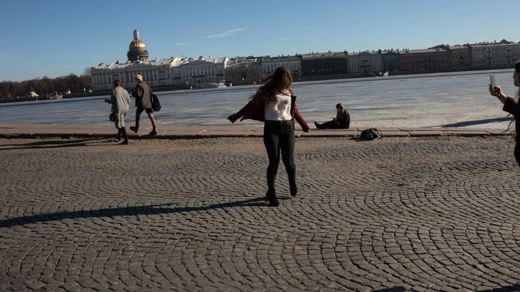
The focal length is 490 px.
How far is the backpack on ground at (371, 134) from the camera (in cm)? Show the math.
Edges: (359, 136), (380, 134)
Real size ≈ 34.9 cm
Size in pixels = √((380 − 359)² + (136 − 134)²) = 21 px
Depth = focal length × real size / size in pixels = 490 × 34.9 / 21 = 814.3 cm
